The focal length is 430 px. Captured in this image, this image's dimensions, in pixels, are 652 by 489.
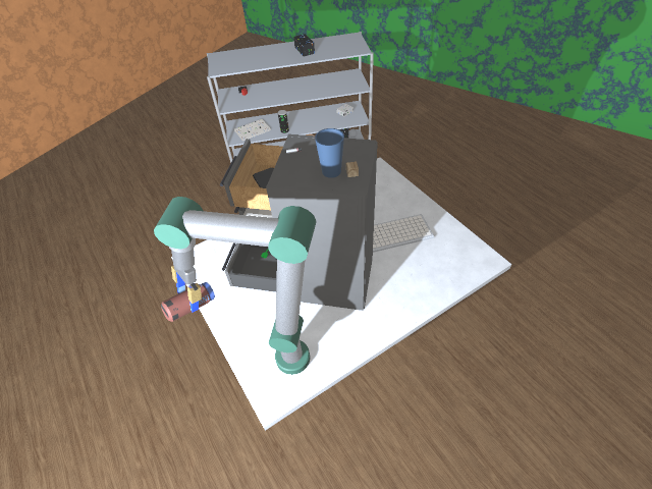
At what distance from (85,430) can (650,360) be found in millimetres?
2945

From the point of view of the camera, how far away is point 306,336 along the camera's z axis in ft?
4.804

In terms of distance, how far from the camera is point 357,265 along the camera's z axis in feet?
4.359

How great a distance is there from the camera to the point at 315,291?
4.879 feet

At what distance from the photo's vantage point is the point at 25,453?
213.1 centimetres

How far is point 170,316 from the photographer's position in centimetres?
119.1

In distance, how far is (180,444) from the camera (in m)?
2.119

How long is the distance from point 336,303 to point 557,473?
4.510ft

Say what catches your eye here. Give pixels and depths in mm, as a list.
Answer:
- cup [330, 152]: 1084 mm
- keyboard [400, 232]: 1724 mm
- jar [183, 303]: 1210 mm

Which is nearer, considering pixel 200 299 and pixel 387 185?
pixel 200 299

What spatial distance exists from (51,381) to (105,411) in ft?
1.305

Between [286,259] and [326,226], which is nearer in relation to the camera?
[286,259]

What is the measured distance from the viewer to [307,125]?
8.761 feet

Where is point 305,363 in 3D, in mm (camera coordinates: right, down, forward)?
(-66, 376, 1366)

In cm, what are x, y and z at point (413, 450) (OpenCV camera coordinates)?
(41.2, 97.6, 204.3)

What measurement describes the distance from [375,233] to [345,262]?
43.3 centimetres

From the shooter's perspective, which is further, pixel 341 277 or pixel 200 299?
pixel 341 277

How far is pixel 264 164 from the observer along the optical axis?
4.507 feet
